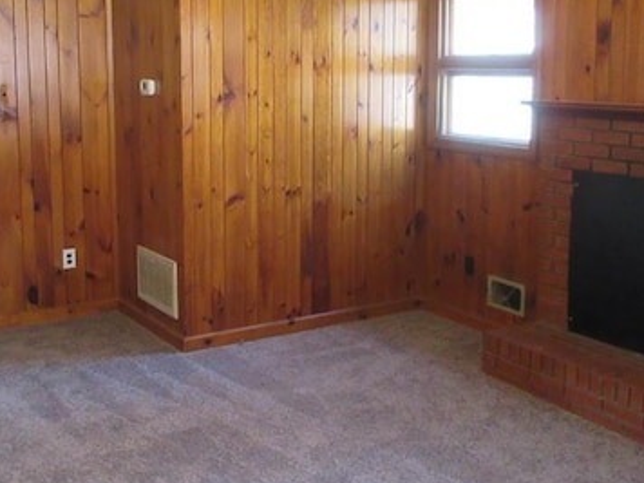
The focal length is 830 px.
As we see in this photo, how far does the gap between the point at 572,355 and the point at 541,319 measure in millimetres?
555

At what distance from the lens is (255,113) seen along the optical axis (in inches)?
175

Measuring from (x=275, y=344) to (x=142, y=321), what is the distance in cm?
86

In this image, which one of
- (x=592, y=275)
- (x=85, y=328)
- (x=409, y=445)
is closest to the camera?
(x=409, y=445)

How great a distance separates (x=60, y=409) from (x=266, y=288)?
4.55ft

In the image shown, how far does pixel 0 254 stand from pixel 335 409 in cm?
228

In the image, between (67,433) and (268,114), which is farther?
(268,114)

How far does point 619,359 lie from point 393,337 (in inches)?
50.7

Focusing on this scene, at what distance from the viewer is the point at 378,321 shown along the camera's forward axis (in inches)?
199

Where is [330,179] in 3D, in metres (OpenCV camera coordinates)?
(0.05, -0.36, 4.81)

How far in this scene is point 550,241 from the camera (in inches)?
170

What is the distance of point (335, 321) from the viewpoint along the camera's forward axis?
16.2ft

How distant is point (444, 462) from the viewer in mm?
3332

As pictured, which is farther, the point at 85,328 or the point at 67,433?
the point at 85,328

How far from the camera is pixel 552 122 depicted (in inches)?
167

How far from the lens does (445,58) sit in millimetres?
4923

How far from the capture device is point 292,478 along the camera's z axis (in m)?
3.16

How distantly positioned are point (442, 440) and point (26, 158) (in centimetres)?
285

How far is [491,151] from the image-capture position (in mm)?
4696

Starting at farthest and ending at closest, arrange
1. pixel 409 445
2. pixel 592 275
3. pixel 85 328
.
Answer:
pixel 85 328, pixel 592 275, pixel 409 445

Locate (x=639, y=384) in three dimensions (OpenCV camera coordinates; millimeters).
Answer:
(1273, 568, 3551)

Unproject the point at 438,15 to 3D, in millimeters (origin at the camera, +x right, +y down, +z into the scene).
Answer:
(694, -1347, 4932)
